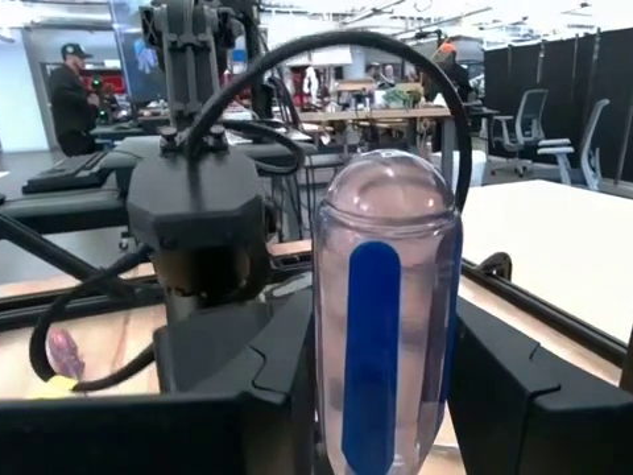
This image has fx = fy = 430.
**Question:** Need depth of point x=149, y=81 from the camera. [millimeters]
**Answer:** 1266 millimeters from the camera.

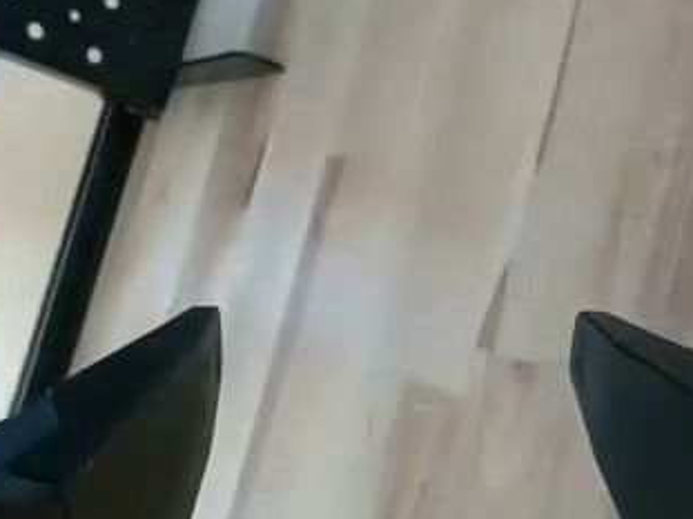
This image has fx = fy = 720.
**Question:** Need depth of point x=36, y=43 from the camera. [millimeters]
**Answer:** 294 millimeters from the camera.

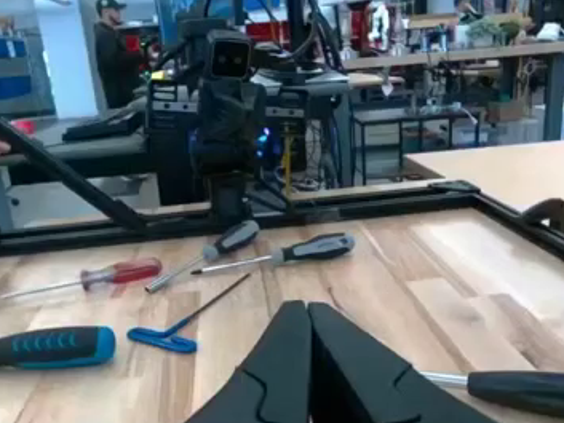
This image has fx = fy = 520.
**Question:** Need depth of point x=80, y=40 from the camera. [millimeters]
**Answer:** 4033 millimeters from the camera.

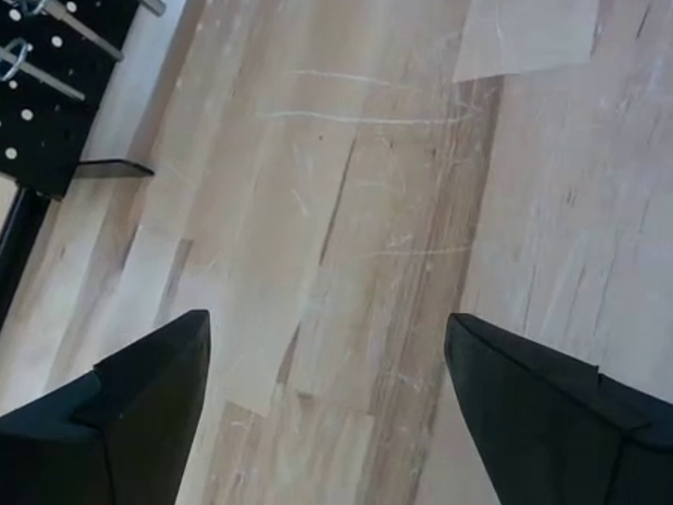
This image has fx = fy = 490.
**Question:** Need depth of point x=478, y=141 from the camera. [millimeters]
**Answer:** 170 millimeters from the camera.

